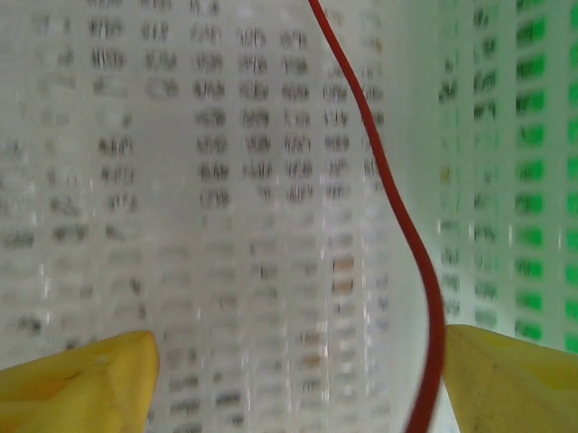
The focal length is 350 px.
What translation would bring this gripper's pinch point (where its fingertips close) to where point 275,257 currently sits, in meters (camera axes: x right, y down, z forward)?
(-0.008, -0.019, 0.040)

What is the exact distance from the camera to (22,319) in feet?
0.368

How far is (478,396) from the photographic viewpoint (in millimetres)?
76

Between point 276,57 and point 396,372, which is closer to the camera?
point 276,57

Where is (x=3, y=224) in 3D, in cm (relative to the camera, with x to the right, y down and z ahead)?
(-9.1, 0.2, 10.9)

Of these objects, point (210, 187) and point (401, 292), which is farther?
point (401, 292)

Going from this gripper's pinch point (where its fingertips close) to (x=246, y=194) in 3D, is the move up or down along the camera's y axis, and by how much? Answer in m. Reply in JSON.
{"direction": "up", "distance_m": 0.043}

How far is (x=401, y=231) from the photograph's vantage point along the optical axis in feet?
0.479

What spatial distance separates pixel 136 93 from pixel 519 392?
0.426 ft

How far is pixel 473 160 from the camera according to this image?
0.124m

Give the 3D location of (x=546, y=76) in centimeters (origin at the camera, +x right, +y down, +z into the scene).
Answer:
(7.4, -4.1, 10.2)

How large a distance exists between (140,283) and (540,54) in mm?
146

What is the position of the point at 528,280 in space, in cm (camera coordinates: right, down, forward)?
(7.5, 2.0, 11.1)

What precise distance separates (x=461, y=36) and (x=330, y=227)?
0.083 m

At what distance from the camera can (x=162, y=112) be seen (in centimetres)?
11.9

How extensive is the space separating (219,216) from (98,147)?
46 mm

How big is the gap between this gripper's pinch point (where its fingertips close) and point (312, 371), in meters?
0.055

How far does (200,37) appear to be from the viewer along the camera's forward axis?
0.121m

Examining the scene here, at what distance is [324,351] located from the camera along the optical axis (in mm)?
141

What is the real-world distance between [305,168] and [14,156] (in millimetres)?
95

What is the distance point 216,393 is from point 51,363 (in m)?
0.071

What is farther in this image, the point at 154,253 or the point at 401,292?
the point at 401,292

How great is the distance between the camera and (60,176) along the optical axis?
113mm

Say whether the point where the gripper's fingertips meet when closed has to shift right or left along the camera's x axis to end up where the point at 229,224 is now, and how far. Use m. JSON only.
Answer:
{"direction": "left", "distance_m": 0.024}

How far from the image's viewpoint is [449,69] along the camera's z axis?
0.129 metres
